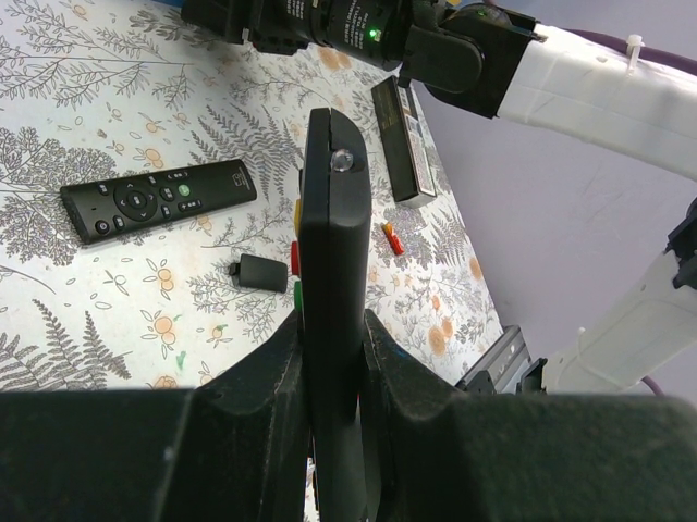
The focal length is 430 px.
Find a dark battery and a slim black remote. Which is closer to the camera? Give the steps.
Dark battery: pixel (395, 108), depth ≈ 60.0 cm
Slim black remote: pixel (105, 209), depth ≈ 27.2 cm
Compare the depths: 27.2 < 60.0
Closer: slim black remote
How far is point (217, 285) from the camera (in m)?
0.336
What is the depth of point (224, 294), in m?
0.338
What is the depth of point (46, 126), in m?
0.273
